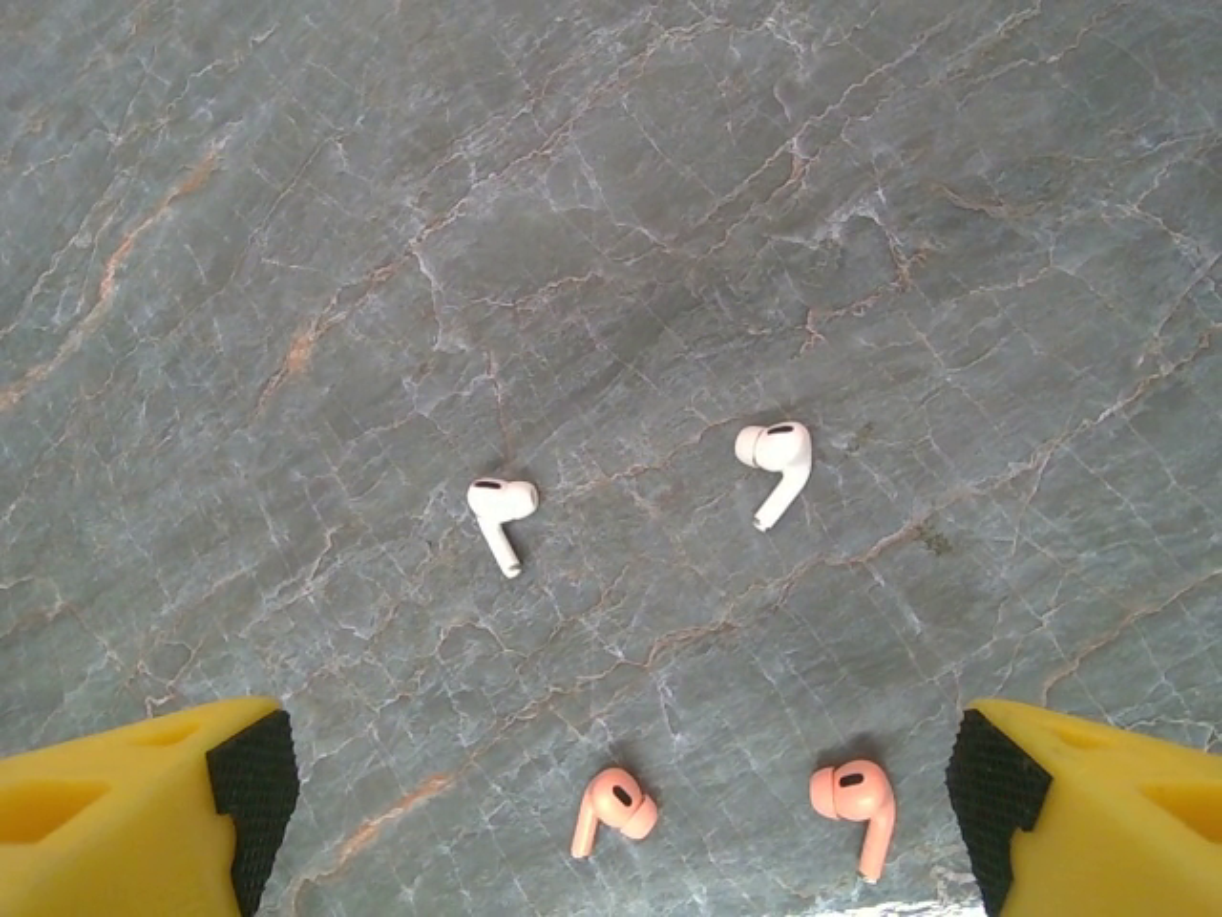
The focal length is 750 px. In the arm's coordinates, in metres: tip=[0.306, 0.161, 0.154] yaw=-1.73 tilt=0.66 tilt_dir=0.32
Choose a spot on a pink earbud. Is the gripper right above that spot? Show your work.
Pink earbud: pixel (854, 791)
Spot straight below the gripper: (778, 622)
Error right in the picture ≈ 0.021 m
Error up in the picture ≈ -0.042 m
Picture right, in the arm's axes = (cos(yaw), sin(yaw)) = (cos(-1.73), sin(-1.73)) = (-0.159, -0.987)
Picture up, in the arm's axes = (-sin(yaw), cos(yaw)) = (0.987, -0.159)
Move = error right * picture right + error up * picture up = 0.021 * (-0.159, -0.987) + (-0.042) * (0.987, -0.159) = (-0.045, -0.014) m
Target = tip + move = (0.306, 0.161) + (-0.045, -0.014) = (0.261, 0.147) m
Length of the move = sqrt((-0.045)^2 + (-0.014)^2) = 0.047 m
Lined up (within 0.02 m)? 0.047 >= 0.02, so no
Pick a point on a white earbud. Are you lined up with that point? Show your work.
White earbud: pixel (499, 501)
Spot straight below the gripper: (778, 622)
Error right in the picture ≈ -0.087 m
Error up in the picture ≈ 0.038 m
Picture right, in the arm's axes = (cos(yaw), sin(yaw)) = (cos(-1.73), sin(-1.73)) = (-0.159, -0.987)
Picture up, in the arm's axes = (-sin(yaw), cos(yaw)) = (0.987, -0.159)
Move = error right * picture right + error up * picture up = -0.087 * (-0.159, -0.987) + 0.038 * (0.987, -0.159) = (0.051, 0.080) m
Target = tip + move = (0.306, 0.161) + (0.051, 0.080) = (0.357, 0.241) m
Length of the move = sqrt(0.051^2 + 0.080^2) = 0.095 m
Lined up (within 0.02 m)? 0.095 >= 0.02, so no
